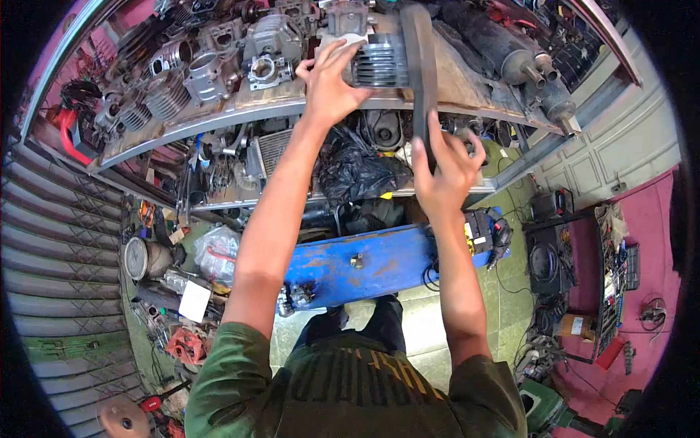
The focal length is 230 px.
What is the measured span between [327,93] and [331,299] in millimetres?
757

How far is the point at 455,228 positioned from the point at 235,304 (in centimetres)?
31.7

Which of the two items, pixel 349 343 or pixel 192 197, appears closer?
pixel 349 343

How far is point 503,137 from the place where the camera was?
4.657ft

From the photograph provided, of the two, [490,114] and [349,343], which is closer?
[490,114]

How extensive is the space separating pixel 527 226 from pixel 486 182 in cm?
90.9

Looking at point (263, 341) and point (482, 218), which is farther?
point (482, 218)

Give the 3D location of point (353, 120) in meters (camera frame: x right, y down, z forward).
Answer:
(0.039, -0.415, 0.873)

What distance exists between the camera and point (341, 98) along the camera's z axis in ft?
0.98

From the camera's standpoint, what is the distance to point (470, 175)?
0.805ft

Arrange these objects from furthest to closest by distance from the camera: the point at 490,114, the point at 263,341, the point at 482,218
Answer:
the point at 482,218 > the point at 490,114 > the point at 263,341

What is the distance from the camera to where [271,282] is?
11.97 inches

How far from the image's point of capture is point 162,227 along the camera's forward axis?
133.1cm

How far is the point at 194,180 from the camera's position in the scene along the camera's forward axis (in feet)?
3.01

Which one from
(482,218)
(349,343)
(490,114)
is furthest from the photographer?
(482,218)

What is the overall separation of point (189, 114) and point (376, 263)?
813 millimetres

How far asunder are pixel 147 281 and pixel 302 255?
1245mm

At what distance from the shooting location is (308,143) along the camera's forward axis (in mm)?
313

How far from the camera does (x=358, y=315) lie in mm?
1276

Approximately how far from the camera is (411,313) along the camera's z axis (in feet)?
4.20

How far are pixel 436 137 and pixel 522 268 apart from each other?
1772 mm

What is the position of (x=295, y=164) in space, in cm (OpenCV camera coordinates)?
(-7.0, -8.1, 31.5)

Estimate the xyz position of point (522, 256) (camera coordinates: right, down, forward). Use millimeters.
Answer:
(1407, 283, 1344)
